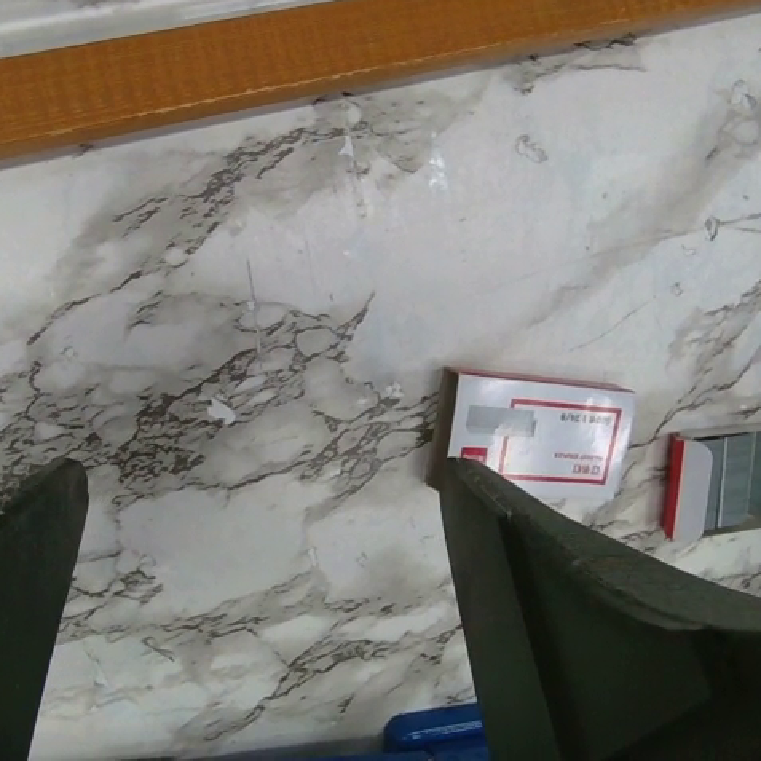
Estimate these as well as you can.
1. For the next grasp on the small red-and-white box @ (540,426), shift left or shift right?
Should be right.
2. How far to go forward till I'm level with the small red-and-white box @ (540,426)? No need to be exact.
Approx. 5 centimetres.
